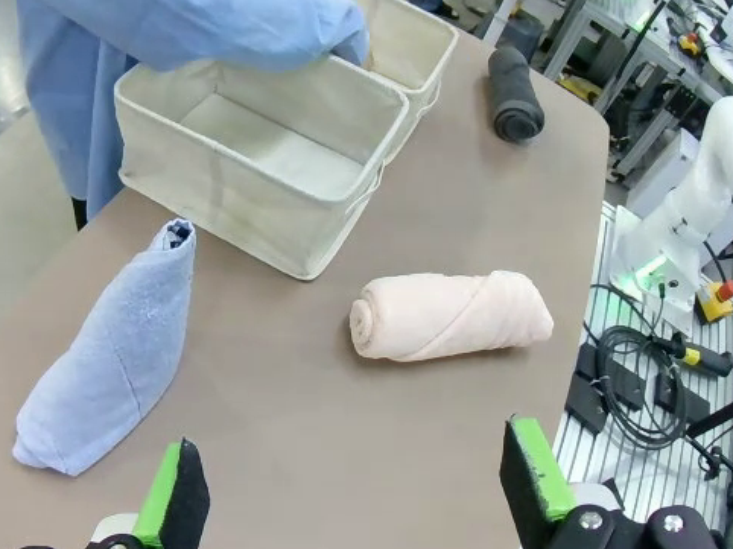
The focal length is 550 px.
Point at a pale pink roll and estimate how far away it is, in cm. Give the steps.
Location: (449, 317)
Opposite edges: (445, 276), (454, 355)
Span in pixels = √((454 − 445)² + (355 − 276)²) = 80 px
True span ≈ 8.6 cm
Distance = focal length × true span ÷ span in pixels = 550 × 8.6 ÷ 80 = 59.1 cm
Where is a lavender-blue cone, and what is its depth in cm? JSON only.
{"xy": [116, 356], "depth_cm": 42.3}
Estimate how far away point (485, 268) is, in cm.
69.2
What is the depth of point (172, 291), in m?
0.410
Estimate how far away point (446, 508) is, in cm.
51.9
